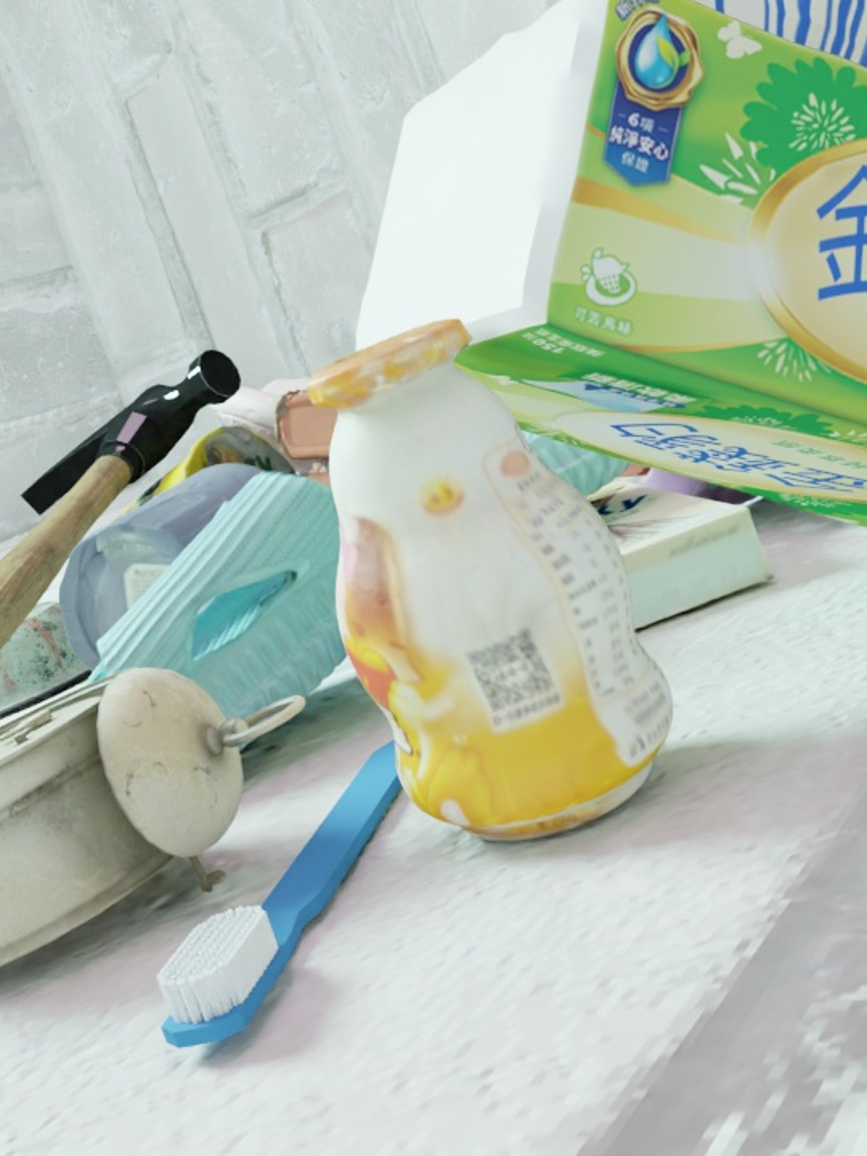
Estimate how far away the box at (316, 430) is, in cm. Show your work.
Edges: (284, 394), (637, 475)
Actual size ≈ 16.9 cm
Size in pixels = √((637 − 284)² + (475 − 394)²) = 362 px
Focal length ≈ 1470 px
Distance from the camera = focal length × actual size / size in pixels = 1470 × 16.9 / 362 = 68.6 cm
